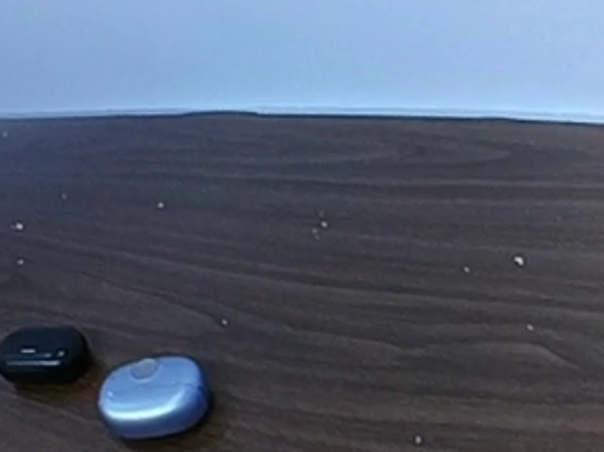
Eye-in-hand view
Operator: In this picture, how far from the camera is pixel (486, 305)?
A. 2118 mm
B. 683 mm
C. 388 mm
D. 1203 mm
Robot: C. 388 mm
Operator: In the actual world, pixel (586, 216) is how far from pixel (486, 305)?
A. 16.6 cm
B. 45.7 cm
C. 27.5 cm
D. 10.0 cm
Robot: D. 10.0 cm
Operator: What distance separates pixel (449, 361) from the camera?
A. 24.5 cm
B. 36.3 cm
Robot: B. 36.3 cm
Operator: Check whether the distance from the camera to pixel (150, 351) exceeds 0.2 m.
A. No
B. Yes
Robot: B. Yes
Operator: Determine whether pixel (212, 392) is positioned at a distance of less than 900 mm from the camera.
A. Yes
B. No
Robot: A. Yes
